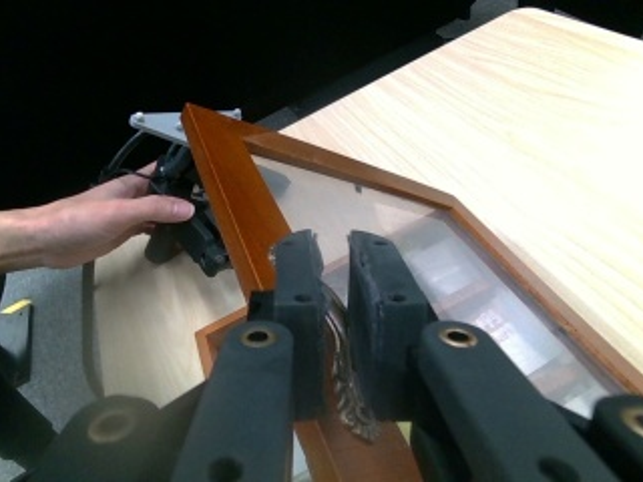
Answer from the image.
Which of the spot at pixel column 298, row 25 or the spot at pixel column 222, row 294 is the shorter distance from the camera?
Going with the spot at pixel column 222, row 294.
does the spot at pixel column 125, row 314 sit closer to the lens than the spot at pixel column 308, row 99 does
Yes
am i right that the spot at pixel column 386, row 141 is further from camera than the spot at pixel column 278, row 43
No
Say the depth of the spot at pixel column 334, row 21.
The depth is 94.2 cm.
